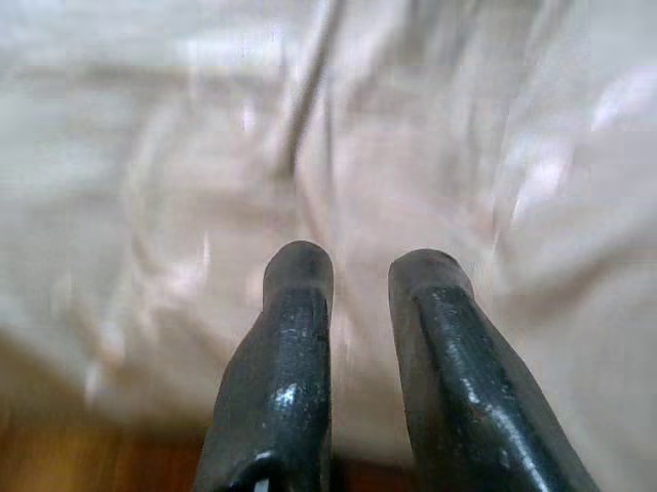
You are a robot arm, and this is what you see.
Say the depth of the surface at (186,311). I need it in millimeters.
Roughly 302 millimeters.

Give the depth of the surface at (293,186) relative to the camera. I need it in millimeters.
Roughly 342 millimeters.

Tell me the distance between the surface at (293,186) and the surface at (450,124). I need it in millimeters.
Roughly 155 millimeters.

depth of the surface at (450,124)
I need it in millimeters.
Roughly 373 millimeters.

